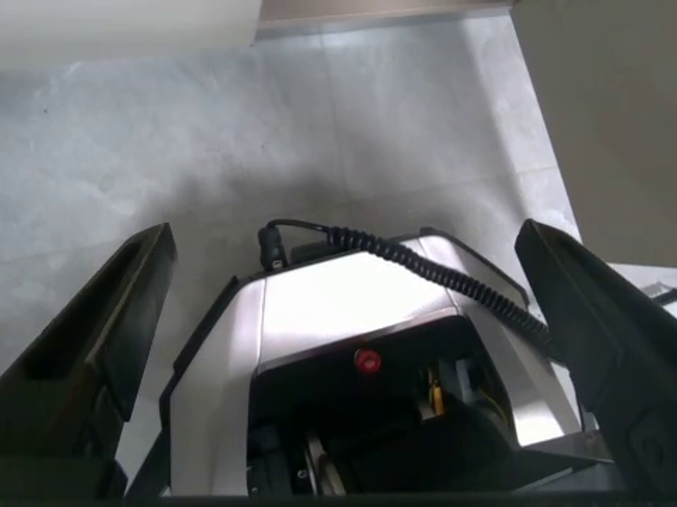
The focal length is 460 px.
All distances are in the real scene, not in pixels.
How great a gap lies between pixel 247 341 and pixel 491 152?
1.785 feet

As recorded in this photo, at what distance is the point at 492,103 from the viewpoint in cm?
79.0

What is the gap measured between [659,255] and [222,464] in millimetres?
585

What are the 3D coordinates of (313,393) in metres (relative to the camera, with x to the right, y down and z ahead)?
(-0.027, 0.150, 0.491)

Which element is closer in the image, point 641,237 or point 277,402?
point 277,402

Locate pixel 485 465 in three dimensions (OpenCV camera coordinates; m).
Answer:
(0.122, 0.176, 0.386)

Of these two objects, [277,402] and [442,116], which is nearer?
[277,402]

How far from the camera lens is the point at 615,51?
55.5cm

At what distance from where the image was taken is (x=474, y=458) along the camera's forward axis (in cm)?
39.5

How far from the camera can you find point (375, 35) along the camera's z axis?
73.3 centimetres

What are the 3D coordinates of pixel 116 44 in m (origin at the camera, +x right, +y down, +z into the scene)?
(-0.247, -0.233, 0.502)

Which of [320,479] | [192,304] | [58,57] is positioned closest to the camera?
[320,479]

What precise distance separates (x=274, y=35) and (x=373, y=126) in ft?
0.655

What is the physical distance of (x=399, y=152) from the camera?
0.751 meters

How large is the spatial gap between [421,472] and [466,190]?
51.0 cm

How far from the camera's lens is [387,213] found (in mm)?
749

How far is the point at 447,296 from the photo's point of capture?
0.519 m

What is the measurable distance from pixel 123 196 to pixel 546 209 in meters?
0.691

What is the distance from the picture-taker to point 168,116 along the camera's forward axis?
2.139 feet

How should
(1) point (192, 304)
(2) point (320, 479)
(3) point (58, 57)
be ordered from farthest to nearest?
1. (1) point (192, 304)
2. (3) point (58, 57)
3. (2) point (320, 479)

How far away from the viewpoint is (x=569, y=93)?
0.635 m

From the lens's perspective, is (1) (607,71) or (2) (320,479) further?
(1) (607,71)

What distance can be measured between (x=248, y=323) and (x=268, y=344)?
0.100ft
